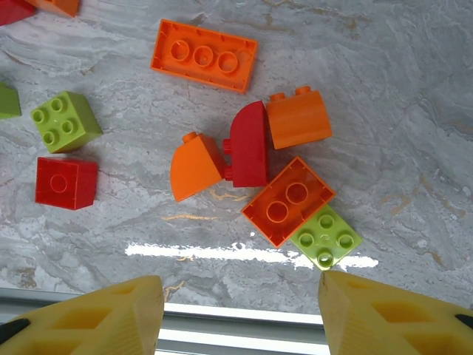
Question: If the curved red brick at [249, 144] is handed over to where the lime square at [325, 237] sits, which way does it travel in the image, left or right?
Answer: right

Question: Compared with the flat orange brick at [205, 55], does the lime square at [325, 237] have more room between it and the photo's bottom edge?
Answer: no

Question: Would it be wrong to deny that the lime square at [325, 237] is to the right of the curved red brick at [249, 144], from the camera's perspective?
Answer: yes

